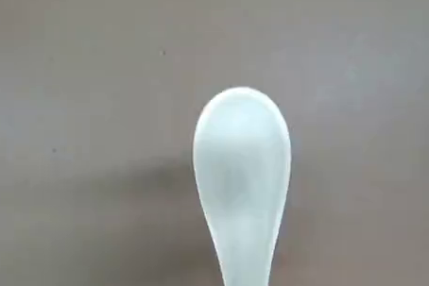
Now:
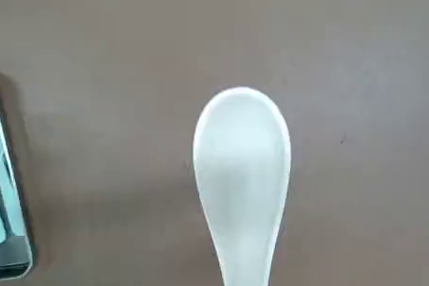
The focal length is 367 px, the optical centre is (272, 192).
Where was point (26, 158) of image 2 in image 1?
out of view
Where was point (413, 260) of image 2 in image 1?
[318, 274]
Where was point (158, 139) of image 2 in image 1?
[8, 119]
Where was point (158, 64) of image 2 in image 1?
[2, 25]
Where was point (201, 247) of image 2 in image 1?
[67, 251]
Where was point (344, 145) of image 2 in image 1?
hidden
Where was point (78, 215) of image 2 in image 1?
out of view
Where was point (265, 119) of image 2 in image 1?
moved
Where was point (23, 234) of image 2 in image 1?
out of view
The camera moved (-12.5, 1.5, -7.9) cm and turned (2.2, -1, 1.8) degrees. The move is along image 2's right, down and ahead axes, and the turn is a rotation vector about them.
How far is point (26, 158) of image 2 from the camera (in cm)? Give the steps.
In image 1: out of view, so can't triangulate
Depth by eye ~ 47.0 cm
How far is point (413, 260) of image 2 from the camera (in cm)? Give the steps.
In image 1: (318, 274)
Lens distortion: small
Corrected for the turn = (318, 274) rotated by (-2.2, 1, -1.8) degrees = (328, 288)
Disparity in x = 328 - 413 = -85 px
Pixels from centre = 328 - 272 = 56 px
Depth = (focal length * move right - pixels from centre * move ahead) / disparity = (367 * (-12.5) - 56 * (-7.9)) / (-85) = (-4587.5 - (-442.4)) / (-85) = -4145.1 / (-85) = 48.8 cm
